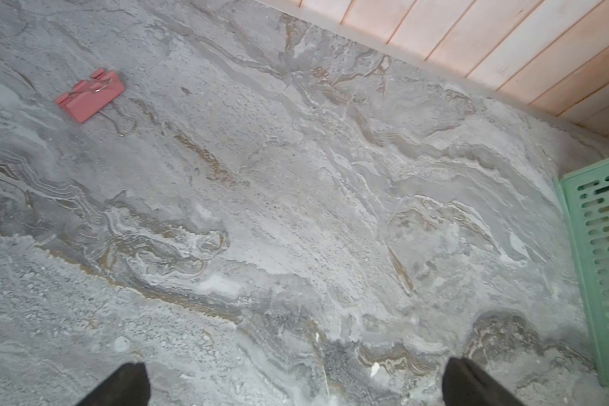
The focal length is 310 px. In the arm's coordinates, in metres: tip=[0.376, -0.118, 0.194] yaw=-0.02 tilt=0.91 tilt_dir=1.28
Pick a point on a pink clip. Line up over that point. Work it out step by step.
Pink clip: at (93, 92)
Going straight down, the gripper lands at: (225, 347)
Offset right in the picture ≈ -0.126 m
Offset up in the picture ≈ 0.185 m
Picture right, in the arm's axes = (cos(yaw), sin(yaw)) = (cos(-0.02), sin(-0.02)) = (1.000, -0.020)
Picture up, in the arm's axes = (-sin(yaw), cos(yaw)) = (0.020, 1.000)
Move = offset right × picture right + offset up × picture up = -0.126 × (1.000, -0.020) + 0.185 × (0.020, 1.000) = (-0.122, 0.188) m
Target = tip + move = (0.376, -0.118) + (-0.122, 0.188) = (0.254, 0.070) m
Length of the move = √((-0.122)² + 0.188²) = 0.224 m
Already lined up (within 0.02 m)? 0.224 ≥ 0.02, so no
